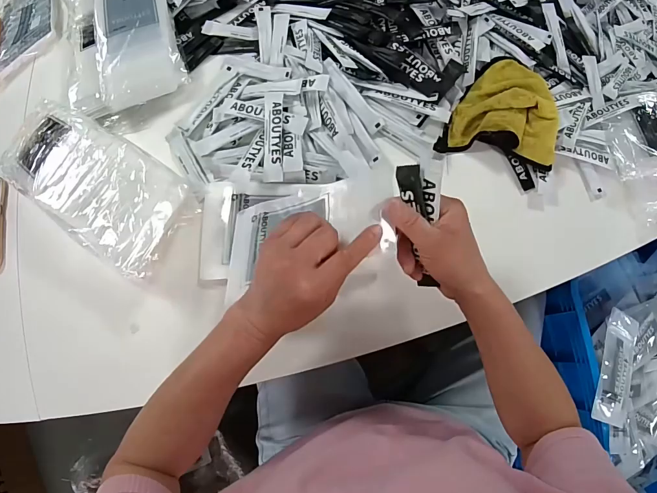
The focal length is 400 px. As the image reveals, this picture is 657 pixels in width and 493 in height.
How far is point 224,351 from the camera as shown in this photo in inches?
12.79

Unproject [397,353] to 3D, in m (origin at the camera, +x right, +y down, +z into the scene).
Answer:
(0.111, 0.171, 0.610)

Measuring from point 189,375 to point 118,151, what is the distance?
294 mm

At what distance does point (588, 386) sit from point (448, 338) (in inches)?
10.57

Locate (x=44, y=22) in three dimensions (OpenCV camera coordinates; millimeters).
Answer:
(-605, -477, 582)

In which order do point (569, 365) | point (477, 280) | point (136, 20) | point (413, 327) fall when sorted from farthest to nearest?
point (569, 365)
point (136, 20)
point (413, 327)
point (477, 280)

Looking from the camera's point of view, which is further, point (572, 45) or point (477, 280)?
point (572, 45)

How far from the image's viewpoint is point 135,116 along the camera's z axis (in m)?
0.526

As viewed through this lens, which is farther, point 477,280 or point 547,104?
point 547,104

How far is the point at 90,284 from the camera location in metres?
0.465

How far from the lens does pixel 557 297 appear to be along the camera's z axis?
23.19 inches

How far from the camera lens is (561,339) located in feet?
2.030

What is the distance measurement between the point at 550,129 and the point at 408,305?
0.977ft

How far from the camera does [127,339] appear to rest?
1.501 ft

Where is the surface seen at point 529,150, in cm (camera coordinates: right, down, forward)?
(26.1, -12.3, 45.8)

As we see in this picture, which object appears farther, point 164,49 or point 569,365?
point 569,365

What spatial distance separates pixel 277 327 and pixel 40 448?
1.630 metres

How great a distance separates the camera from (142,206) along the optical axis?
420 millimetres

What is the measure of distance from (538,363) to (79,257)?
56.4 cm

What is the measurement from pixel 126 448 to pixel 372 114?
0.472 metres

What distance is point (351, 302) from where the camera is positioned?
0.452m

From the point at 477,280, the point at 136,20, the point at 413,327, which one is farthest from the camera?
the point at 136,20

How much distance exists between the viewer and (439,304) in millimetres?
449
